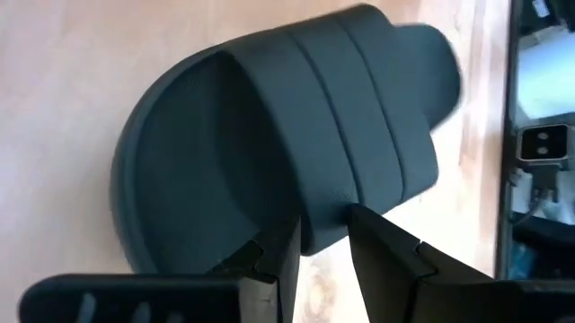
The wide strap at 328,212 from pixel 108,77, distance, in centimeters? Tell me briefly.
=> Straight-line distance, the wide strap at 328,212 to pixel 108,77: 9.8 centimeters.
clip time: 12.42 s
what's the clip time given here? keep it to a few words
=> 12.42 s
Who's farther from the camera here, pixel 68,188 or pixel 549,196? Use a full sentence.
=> Between pixel 68,188 and pixel 549,196, the one lying at greater depth is pixel 549,196.
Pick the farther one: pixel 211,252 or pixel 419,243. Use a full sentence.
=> In terms of distance to the camera, between pixel 211,252 and pixel 419,243 the larger belongs to pixel 211,252.
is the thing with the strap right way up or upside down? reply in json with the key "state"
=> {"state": "right way up"}
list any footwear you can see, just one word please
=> slipper
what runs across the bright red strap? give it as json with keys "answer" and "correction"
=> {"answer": "grooved lines", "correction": "the strap is dark, not bright red"}
